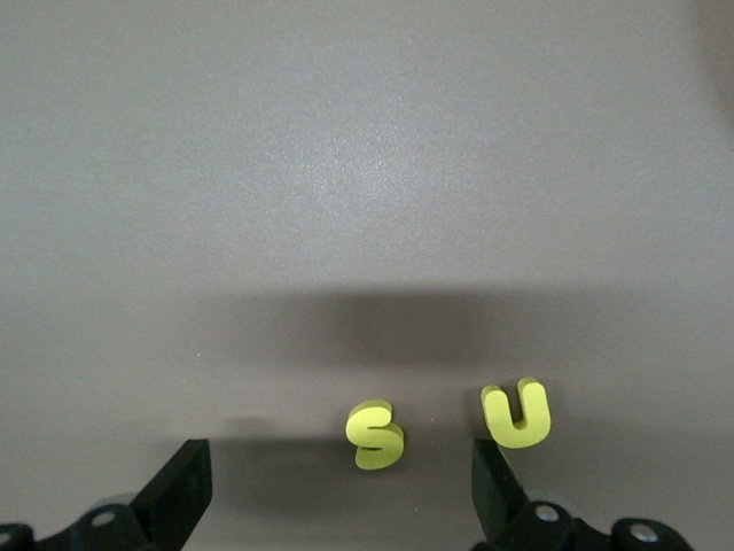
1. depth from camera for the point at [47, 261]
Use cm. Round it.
Approx. 18 centimeters
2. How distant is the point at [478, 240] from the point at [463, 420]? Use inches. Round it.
Approx. 3 inches
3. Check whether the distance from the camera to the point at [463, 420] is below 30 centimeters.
Yep
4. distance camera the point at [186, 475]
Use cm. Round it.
Approx. 13 centimeters
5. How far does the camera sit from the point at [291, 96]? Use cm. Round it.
Approx. 17 centimeters
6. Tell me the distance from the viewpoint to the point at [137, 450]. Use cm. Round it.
Approx. 18 centimeters
